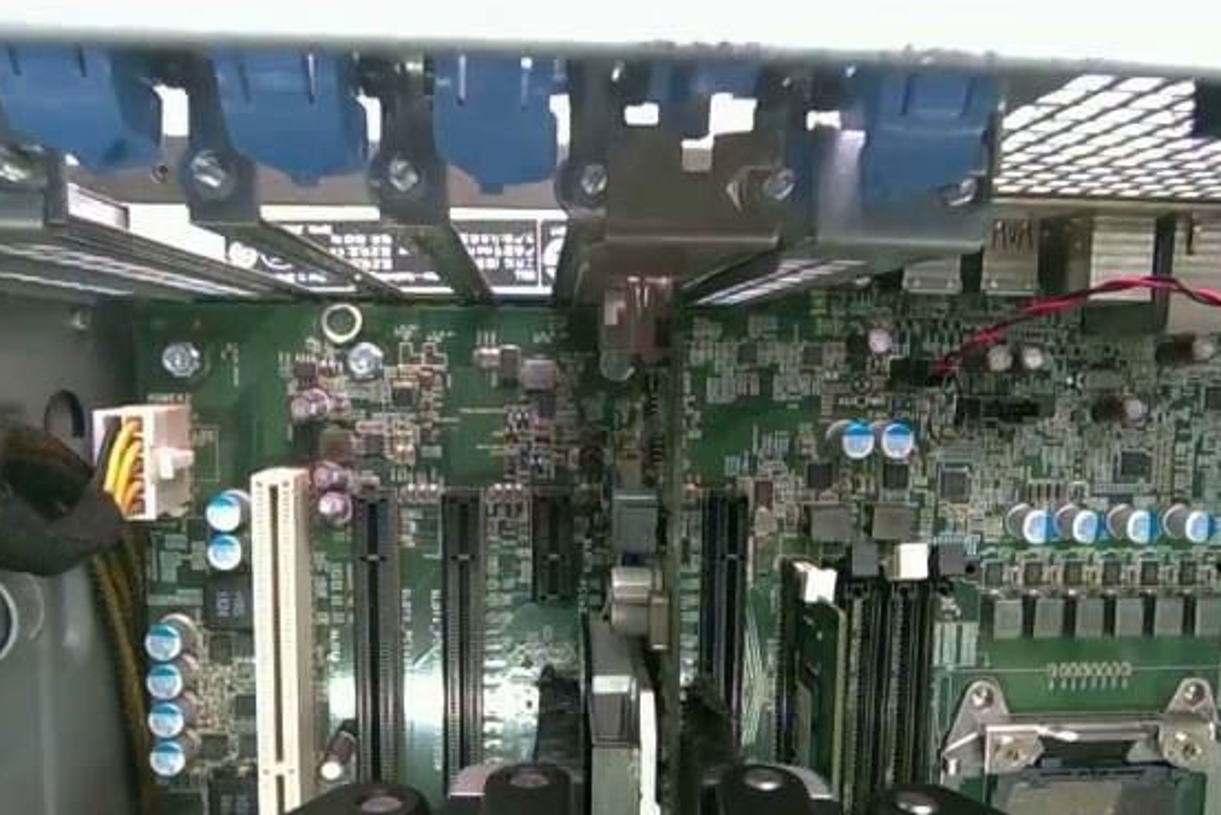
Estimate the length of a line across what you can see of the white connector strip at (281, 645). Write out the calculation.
True size ≈ 1.2 cm
Endpoints: (254, 646), (311, 644)
Size in pixels = √((311 − 254)² + (646 − 644)²) = 57 px
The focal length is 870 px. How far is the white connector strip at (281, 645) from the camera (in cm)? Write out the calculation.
Depth = focal length × true size ÷ size in pixels = 870 × 1.2 ÷ 57 = 18.3 cm
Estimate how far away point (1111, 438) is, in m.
0.21
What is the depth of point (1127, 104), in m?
0.11
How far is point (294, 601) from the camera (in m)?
0.19
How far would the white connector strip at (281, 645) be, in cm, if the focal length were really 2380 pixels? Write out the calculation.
Depth = focal length × true size ÷ size in pixels = 2380 × 1.2 ÷ 57 = 50.1 cm
